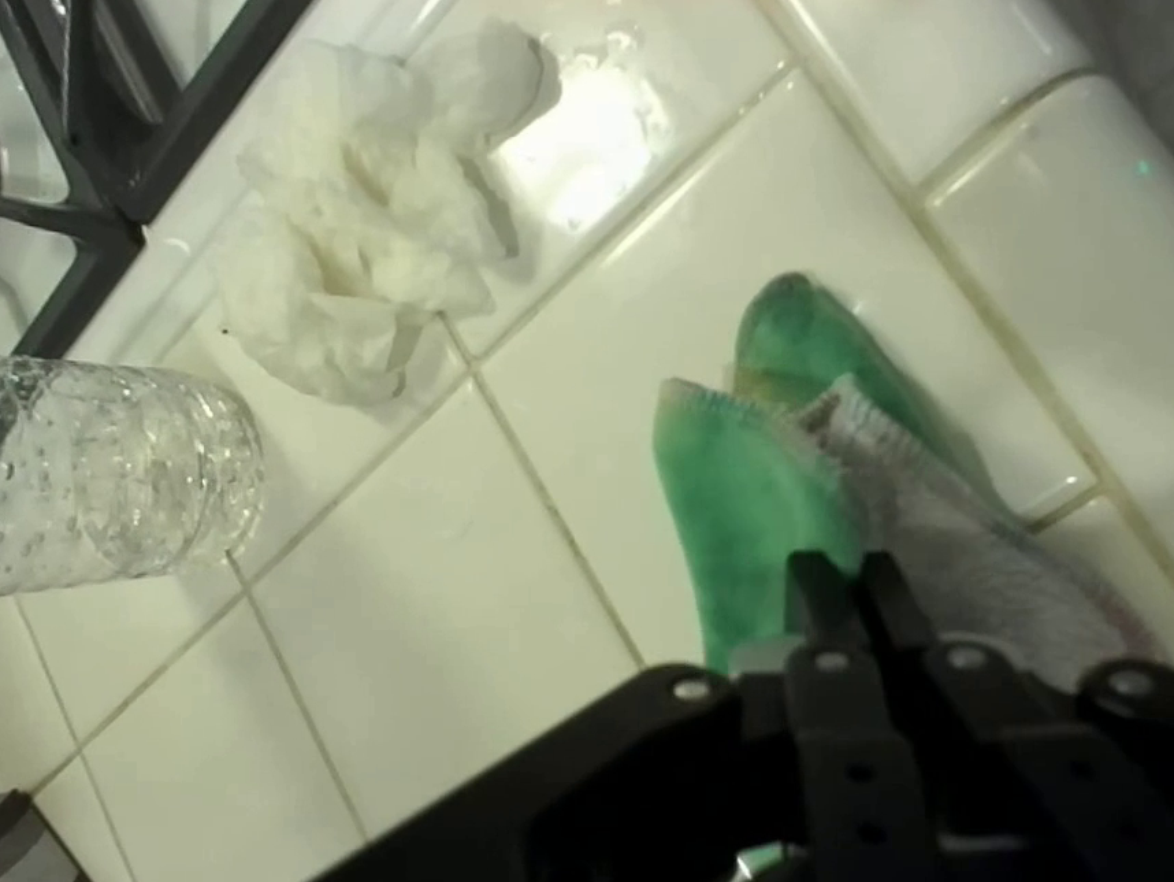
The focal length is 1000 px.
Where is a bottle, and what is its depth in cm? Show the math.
Pixel: (60, 473)
Opposite edges: (26, 358), (26, 592)
Apparent size = 592 − 358 = 234 px
Real size ≈ 6.2 cm
Depth = focal length × real size ÷ apparent size = 1000 × 6.2 ÷ 234 = 26.5 cm
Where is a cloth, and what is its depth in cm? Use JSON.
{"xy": [745, 501], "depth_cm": 18.9}
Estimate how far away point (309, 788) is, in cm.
31.1
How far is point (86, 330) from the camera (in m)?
0.373
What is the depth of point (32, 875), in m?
0.356
